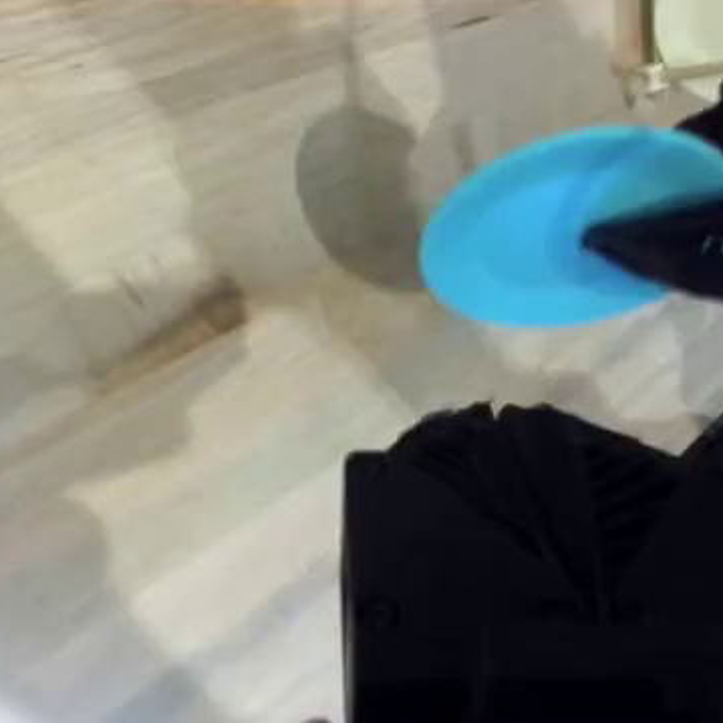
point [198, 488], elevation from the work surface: 0.0 cm
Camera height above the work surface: 27.4 cm
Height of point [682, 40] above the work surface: 2.3 cm
